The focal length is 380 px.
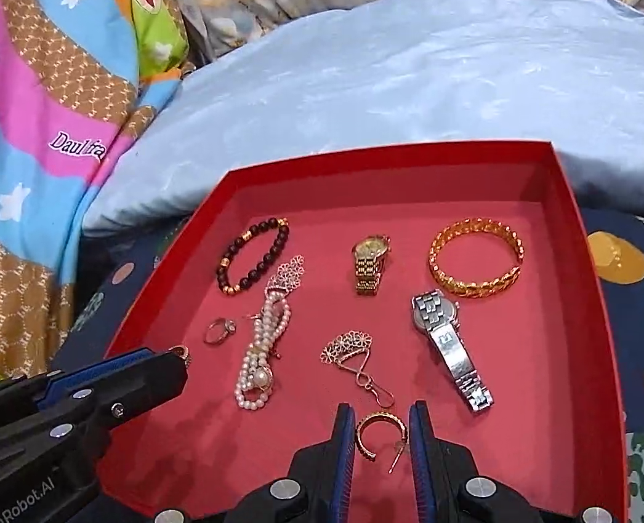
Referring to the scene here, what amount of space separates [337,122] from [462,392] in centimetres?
26.4

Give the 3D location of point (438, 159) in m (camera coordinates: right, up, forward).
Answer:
(0.075, 0.070, 0.241)

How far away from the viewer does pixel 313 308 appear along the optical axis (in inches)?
8.96

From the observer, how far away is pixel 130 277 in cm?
34.7

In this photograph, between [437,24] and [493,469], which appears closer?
[493,469]

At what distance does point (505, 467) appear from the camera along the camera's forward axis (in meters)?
0.13

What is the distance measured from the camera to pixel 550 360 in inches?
6.02

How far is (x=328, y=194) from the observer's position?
28.8 centimetres

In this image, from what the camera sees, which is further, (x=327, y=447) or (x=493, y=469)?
(x=493, y=469)

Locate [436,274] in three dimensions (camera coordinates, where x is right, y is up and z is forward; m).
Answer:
(0.064, -0.006, 0.210)

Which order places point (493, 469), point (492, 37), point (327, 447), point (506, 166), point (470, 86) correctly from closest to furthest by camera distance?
point (327, 447)
point (493, 469)
point (506, 166)
point (470, 86)
point (492, 37)

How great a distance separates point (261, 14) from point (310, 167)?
947 mm

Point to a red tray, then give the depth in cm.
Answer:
[597,291], 12.0 cm

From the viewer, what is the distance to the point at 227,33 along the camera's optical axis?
966mm

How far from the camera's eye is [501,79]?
33.6 centimetres

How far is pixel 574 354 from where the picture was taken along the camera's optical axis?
5.72 inches

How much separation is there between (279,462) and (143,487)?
0.09 metres

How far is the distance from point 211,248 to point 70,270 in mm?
245
